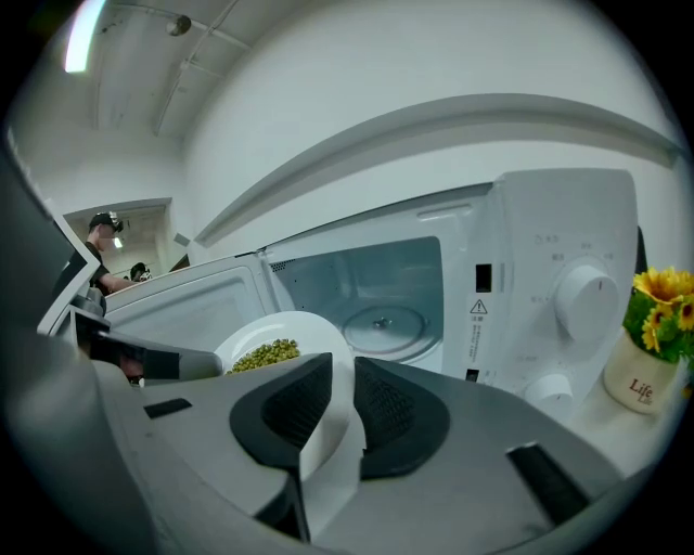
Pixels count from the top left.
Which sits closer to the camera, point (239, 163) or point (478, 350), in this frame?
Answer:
point (478, 350)
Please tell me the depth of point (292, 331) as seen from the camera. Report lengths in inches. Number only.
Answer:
5.7
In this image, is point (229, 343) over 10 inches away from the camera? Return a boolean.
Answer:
false
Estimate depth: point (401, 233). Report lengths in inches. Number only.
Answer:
5.2
